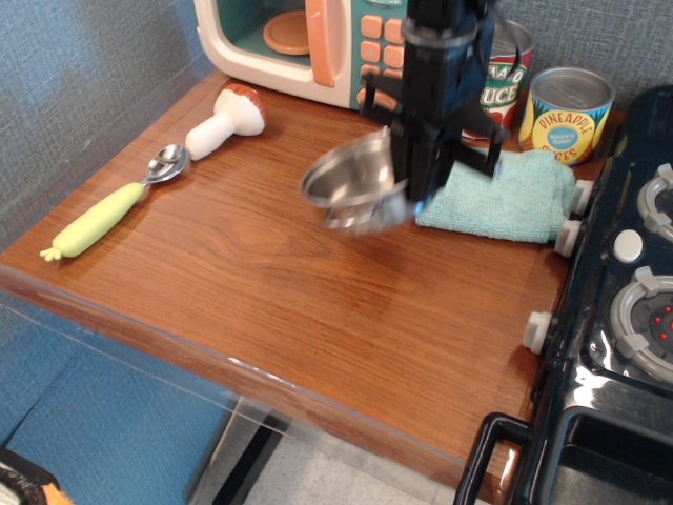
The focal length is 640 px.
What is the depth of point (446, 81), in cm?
34.5
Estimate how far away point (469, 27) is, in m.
0.337
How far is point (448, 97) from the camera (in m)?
0.355
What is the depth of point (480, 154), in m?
0.363
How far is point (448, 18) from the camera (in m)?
0.322
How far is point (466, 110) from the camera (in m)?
0.362
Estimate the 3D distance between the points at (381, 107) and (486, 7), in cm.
9.4
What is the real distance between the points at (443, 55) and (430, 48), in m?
0.009
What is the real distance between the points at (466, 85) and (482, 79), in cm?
1.6
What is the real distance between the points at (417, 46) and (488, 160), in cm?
7.5
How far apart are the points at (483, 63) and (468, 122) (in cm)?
4.0
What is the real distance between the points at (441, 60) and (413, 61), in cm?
1.9
